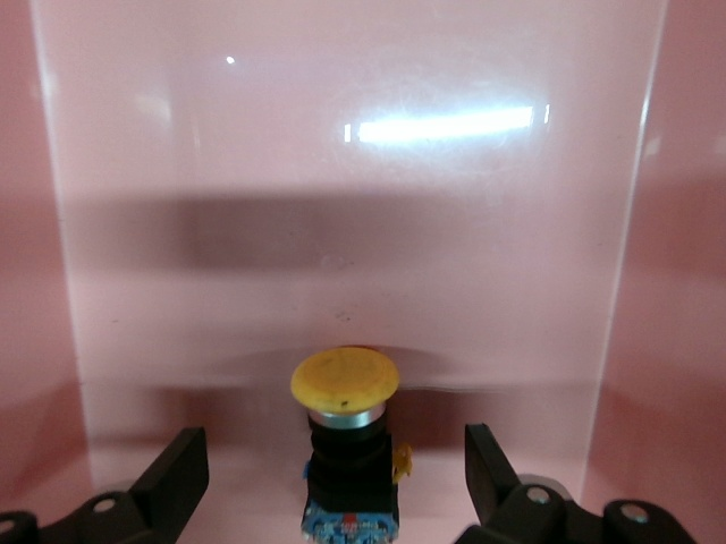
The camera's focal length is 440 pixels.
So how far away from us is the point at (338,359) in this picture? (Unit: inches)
It's about 6.6 inches away.
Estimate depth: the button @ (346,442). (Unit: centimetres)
Approximately 15.4 centimetres.
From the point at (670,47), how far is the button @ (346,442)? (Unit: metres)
It's about 0.170 metres.
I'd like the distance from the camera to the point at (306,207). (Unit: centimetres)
I'd say 16.5 centimetres.
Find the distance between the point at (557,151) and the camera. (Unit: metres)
Depth: 0.156 metres.
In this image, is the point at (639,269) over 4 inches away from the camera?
yep
